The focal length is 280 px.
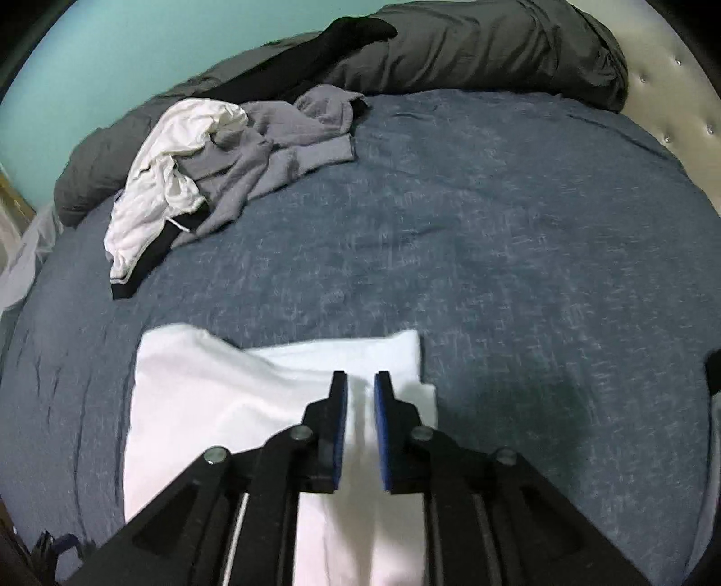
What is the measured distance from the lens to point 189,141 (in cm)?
31.4

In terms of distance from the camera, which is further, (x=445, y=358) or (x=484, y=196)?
(x=484, y=196)

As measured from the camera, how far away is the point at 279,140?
33.5 centimetres

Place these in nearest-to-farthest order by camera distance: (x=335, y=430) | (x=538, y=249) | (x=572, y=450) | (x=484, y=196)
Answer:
(x=335, y=430)
(x=572, y=450)
(x=538, y=249)
(x=484, y=196)

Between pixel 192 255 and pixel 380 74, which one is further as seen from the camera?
pixel 380 74

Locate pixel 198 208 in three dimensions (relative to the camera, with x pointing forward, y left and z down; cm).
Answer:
(29.2, 20.2, -12.6)

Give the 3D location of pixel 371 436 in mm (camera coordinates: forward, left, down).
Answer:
(130, -7, 64)

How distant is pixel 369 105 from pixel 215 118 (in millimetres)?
271

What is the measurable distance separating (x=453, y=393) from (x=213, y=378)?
155mm

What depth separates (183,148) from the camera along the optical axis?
1.016 feet

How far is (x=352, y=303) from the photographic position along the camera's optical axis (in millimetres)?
206

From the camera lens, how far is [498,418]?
0.142m

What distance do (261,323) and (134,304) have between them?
8.48 inches

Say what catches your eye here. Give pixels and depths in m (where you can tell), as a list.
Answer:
- blue bedspread [518,248]: 0.199 m
- folded white garment [216,406]: 0.158 m
- rolled dark duvet [473,45]

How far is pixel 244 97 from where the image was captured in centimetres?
38.8

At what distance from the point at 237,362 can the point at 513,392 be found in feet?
0.588

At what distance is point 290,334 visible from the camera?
7.96 inches

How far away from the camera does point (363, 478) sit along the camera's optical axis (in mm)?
118
